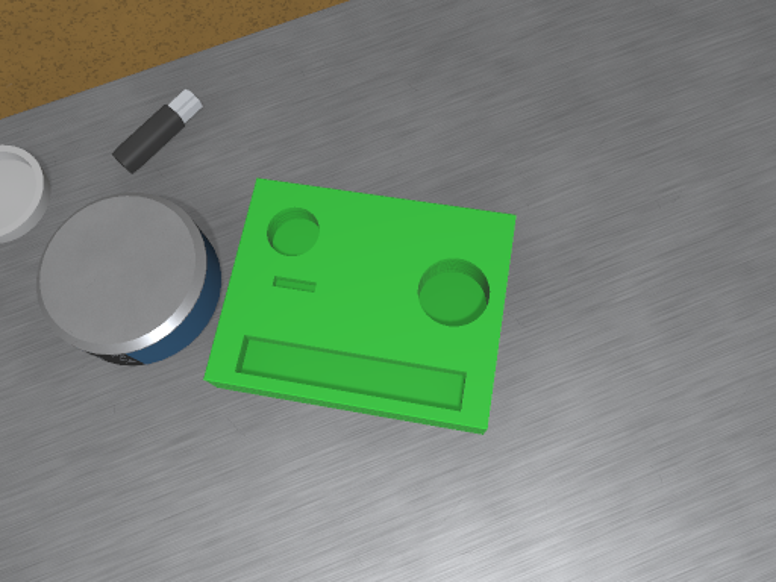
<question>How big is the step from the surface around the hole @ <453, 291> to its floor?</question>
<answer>20 millimeters</answer>
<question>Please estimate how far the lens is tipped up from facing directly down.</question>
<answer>18°</answer>
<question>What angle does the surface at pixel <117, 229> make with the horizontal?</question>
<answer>0°</answer>
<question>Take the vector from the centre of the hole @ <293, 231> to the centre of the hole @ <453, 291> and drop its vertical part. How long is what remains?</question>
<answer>87 millimeters</answer>
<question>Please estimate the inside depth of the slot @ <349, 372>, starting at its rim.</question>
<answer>10 millimeters</answer>
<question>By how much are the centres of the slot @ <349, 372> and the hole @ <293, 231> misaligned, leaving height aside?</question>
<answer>78 millimeters</answer>
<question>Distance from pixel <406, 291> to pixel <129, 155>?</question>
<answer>175 millimeters</answer>
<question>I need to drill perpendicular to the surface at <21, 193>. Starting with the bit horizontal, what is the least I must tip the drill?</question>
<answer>90°</answer>
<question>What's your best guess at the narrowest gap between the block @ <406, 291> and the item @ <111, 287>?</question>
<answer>10 millimeters</answer>
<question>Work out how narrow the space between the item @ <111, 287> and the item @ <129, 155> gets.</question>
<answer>27 millimeters</answer>
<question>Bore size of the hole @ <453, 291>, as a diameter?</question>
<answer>35 millimeters</answer>
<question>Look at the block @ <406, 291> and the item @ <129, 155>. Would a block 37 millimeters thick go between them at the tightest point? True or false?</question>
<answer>true</answer>
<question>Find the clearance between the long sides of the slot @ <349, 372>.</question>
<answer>19 millimeters</answer>
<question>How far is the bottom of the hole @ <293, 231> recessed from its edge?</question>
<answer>14 millimeters</answer>
